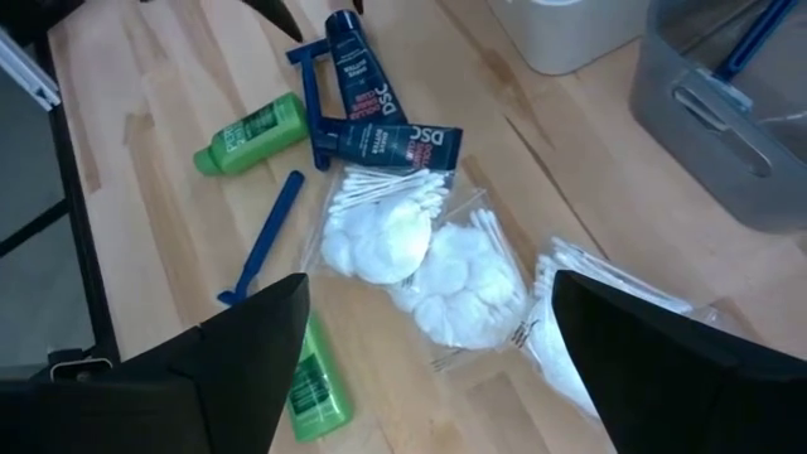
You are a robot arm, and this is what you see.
Could you tell me whether the green bottle located at 272,128 would fit into a gap 17 millimeters wide? Reply YES or NO. NO
what depth is the grey bin at
Reply in plain English. The depth is 190 millimeters.
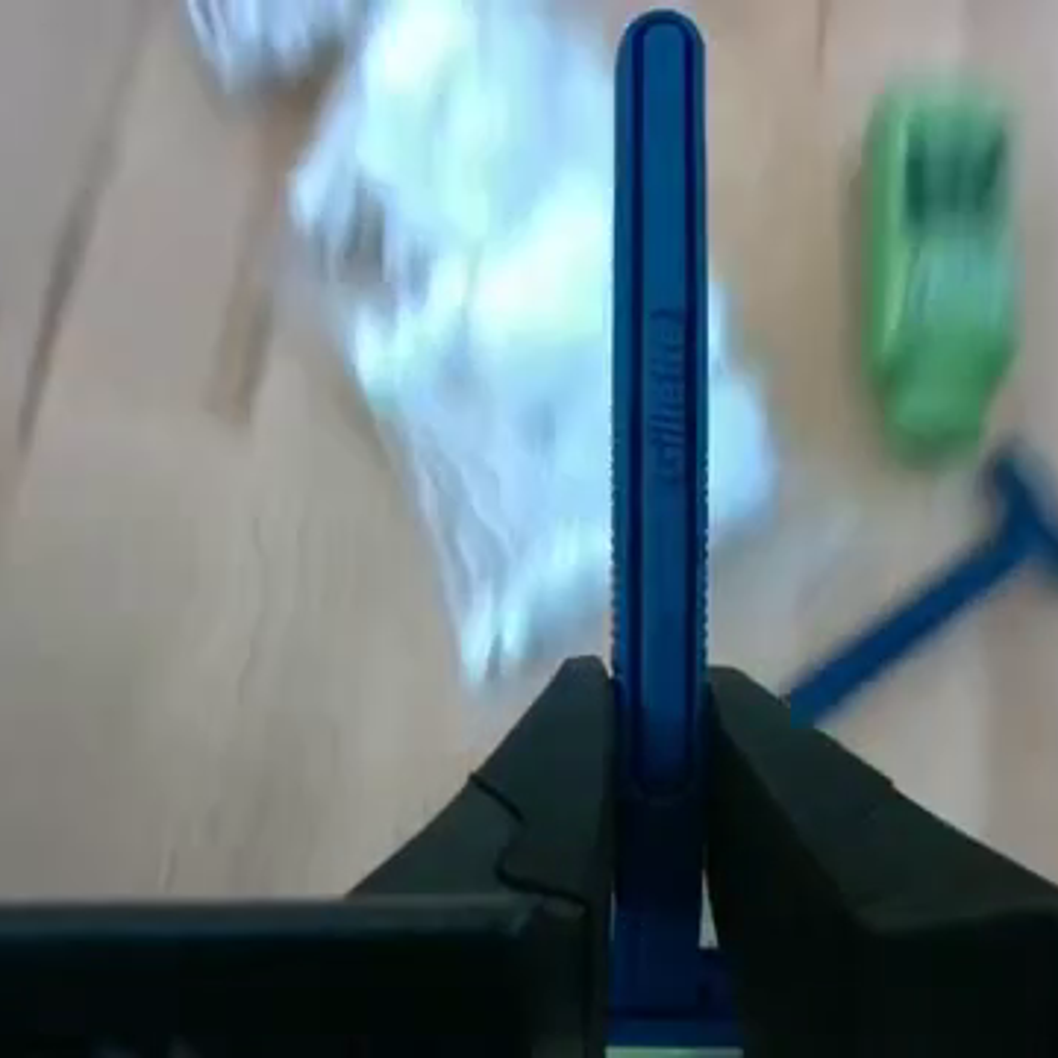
Could you tell me whether the small green bottle would fit into a gap 60 millimeters wide? Reply YES or NO. YES
what depth is the small green bottle at
Reply in plain English. The depth is 233 millimeters.
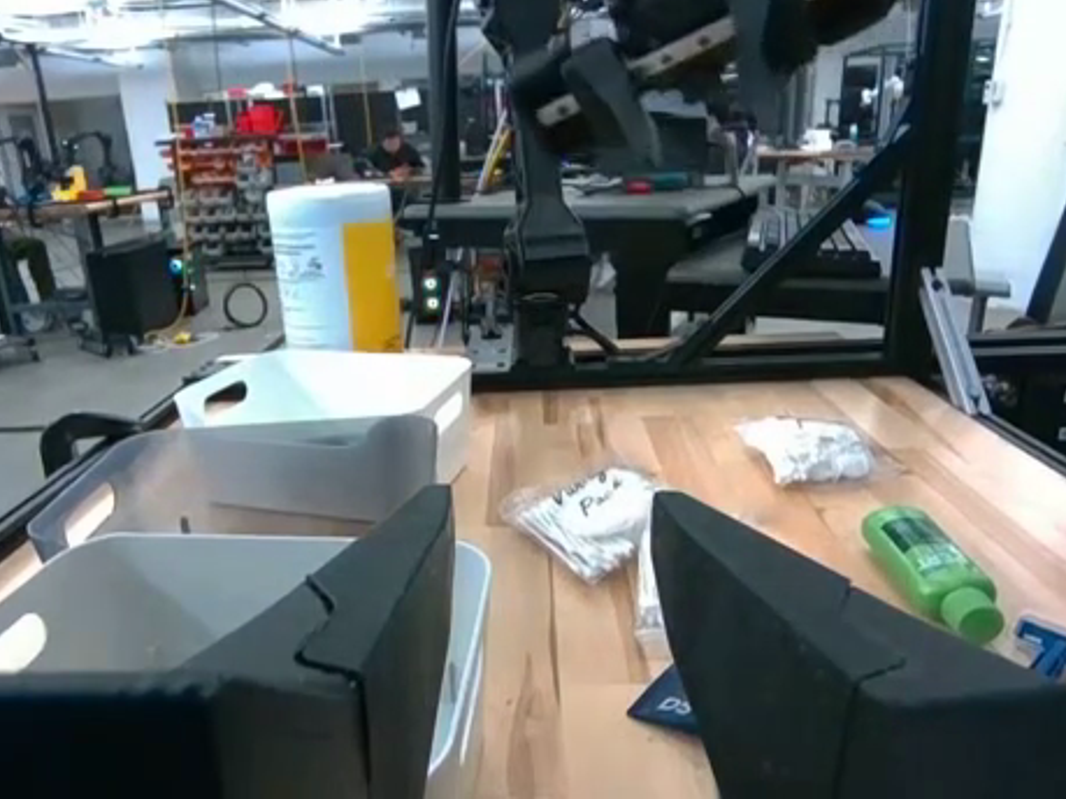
what depth is the small green bottle at
Reply in plain English. The depth is 342 millimeters.
